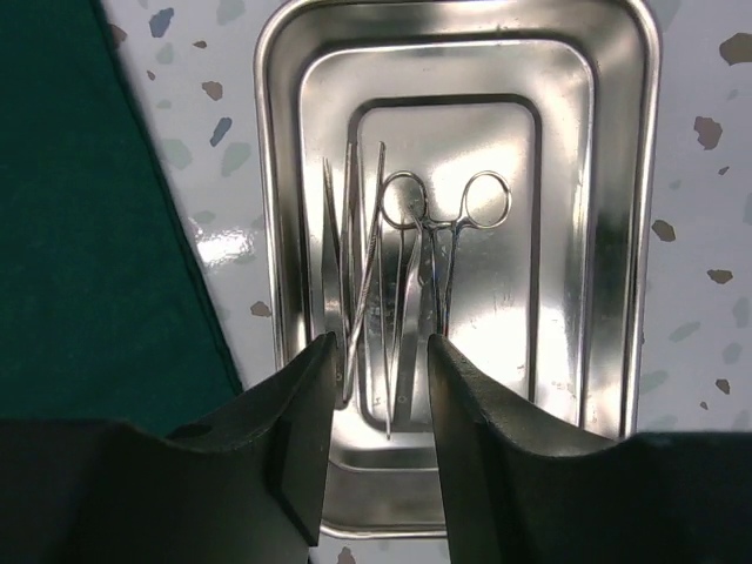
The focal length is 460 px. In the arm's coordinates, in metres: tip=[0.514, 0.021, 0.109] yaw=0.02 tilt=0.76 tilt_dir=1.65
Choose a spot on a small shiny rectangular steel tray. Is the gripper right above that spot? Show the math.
Small shiny rectangular steel tray: at (529, 91)
Going straight down, the gripper lands at: (392, 302)
Offset right in the image ≈ 0.066 m
Offset up in the image ≈ 0.105 m
Image right, in the arm's axes = (cos(yaw), sin(yaw)) = (cos(0.02), sin(0.02)) = (1.000, 0.020)
Image up, in the arm's axes = (-sin(yaw), cos(yaw)) = (-0.020, 1.000)
Move = offset right · image right + offset up · image up = 0.066 · (1.000, 0.020) + 0.105 · (-0.020, 1.000) = (0.064, 0.106) m
Goal = tip + move = (0.514, 0.021) + (0.064, 0.106) = (0.578, 0.127) m
Length of the move = √(0.064² + 0.106²) = 0.124 m
Lined up (within 0.02 m)? 0.124 ≥ 0.02, so no
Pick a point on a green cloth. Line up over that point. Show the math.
Green cloth: at (111, 334)
Going straight down, the gripper lands at: (392, 302)
Offset right in the image ≈ -0.151 m
Offset up in the image ≈ -0.018 m
Image right, in the arm's axes = (cos(yaw), sin(yaw)) = (cos(0.02), sin(0.02)) = (1.000, 0.020)
Image up, in the arm's axes = (-sin(yaw), cos(yaw)) = (-0.020, 1.000)
Move = offset right · image right + offset up · image up = -0.151 · (1.000, 0.020) + (-0.018) · (-0.020, 1.000) = (-0.151, -0.021) m
Goal = tip + move = (0.514, 0.021) + (-0.151, -0.021) = (0.363, 0.000) m
Length of the move = √((-0.151)² + (-0.021)²) = 0.152 m
Already lined up (within 0.02 m)? 0.152 ≥ 0.02, so no
